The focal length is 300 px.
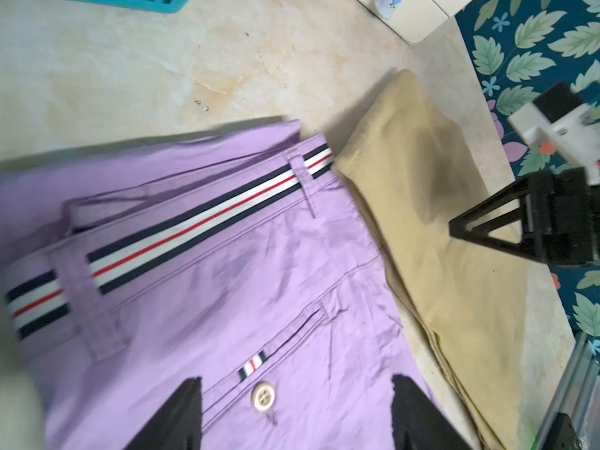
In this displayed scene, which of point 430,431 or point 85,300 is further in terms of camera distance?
point 85,300

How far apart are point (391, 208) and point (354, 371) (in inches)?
5.42

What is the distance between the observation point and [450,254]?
0.332m

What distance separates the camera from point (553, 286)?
0.543 meters

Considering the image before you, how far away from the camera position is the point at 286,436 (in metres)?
0.188

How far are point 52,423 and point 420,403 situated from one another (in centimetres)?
15.3

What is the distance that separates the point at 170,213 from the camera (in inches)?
6.73

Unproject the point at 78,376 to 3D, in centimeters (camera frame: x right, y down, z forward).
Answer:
(-10.0, 6.4, 13.8)

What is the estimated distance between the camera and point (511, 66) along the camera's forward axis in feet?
1.886

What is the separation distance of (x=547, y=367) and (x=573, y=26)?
1.749ft

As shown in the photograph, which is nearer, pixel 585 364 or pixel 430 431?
pixel 430 431

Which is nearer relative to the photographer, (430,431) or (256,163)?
(430,431)

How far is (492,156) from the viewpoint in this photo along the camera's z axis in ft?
1.724

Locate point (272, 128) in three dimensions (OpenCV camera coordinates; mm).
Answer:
(-22, -72, 237)

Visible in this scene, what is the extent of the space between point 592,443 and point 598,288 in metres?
0.248

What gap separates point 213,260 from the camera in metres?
0.179

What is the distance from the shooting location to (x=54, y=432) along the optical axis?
132 mm

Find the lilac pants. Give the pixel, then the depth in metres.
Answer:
(212, 277), 0.177 metres
